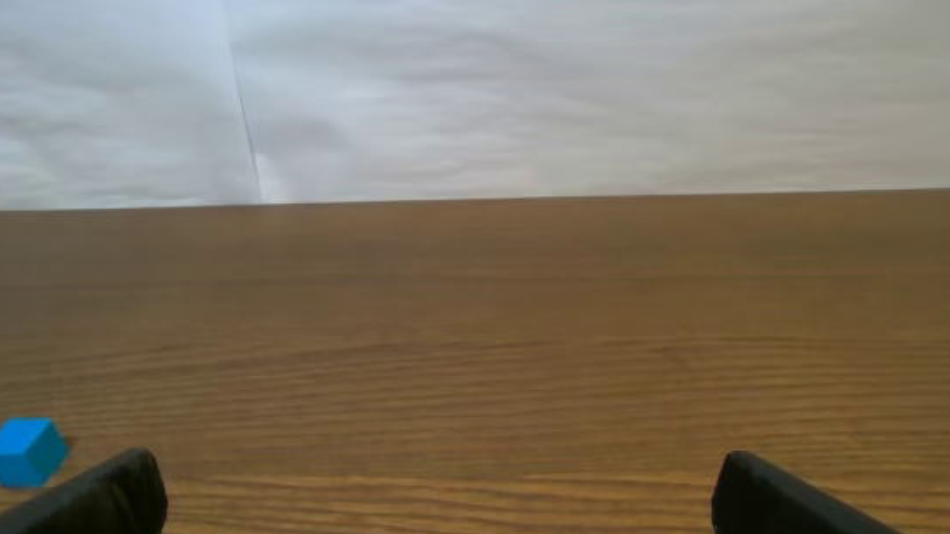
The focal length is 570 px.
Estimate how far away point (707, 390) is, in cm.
36.2
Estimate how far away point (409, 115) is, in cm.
58.4
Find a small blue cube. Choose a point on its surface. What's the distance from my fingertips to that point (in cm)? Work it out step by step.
Where the fingertips would meet: at (439, 480), depth ≈ 9.9 cm
Small blue cube: at (25, 453), depth ≈ 30.5 cm
Forward = object depth - fingertip depth = 30.5 - 9.9 = 20.6 cm
Right of the fingertips ≈ -22.3 cm
Down from the fingertips ≈ 4.9 cm
Total distance = sqrt(forward^2 + right^2 + down^2) = sqrt(20.6^2 + (-22.3)^2 + 4.9^2) = 30.8 cm
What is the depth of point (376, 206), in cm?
62.8
